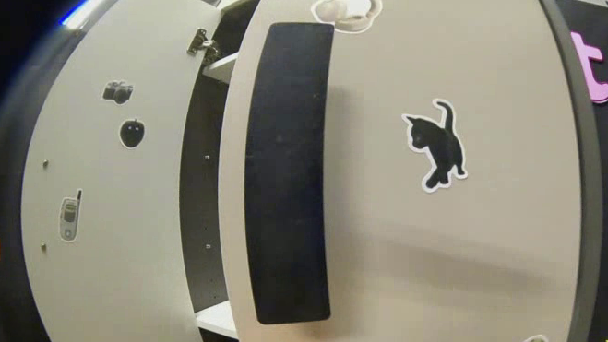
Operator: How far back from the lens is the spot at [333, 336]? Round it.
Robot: 5 in
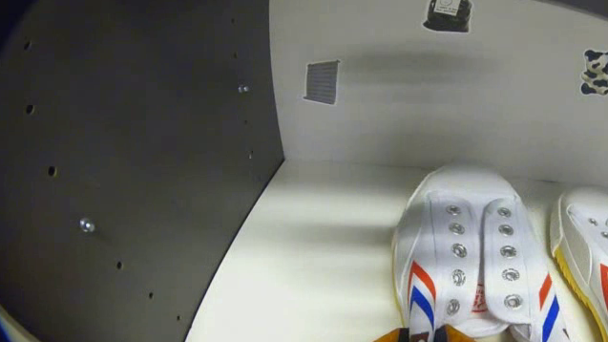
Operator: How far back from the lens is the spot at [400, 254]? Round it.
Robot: 6 in
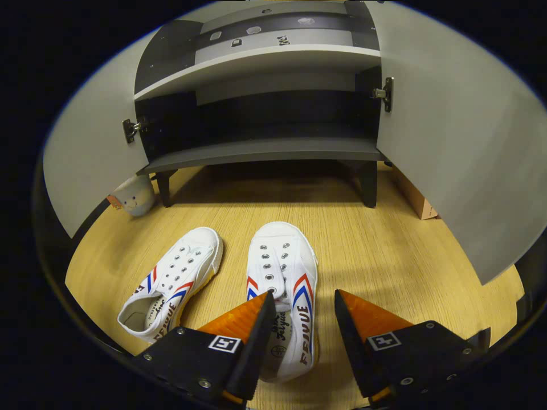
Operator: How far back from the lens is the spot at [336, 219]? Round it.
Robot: 11 in
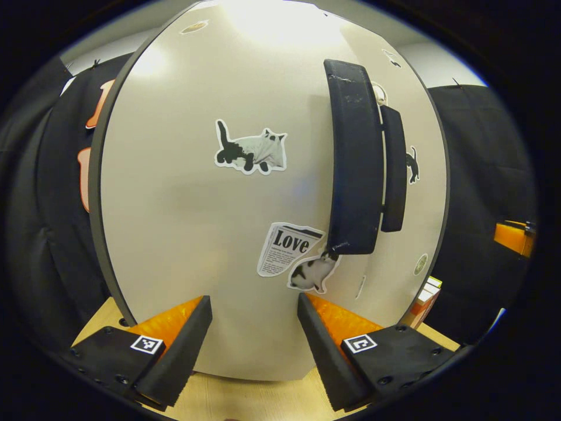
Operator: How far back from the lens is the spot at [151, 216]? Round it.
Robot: 5 in
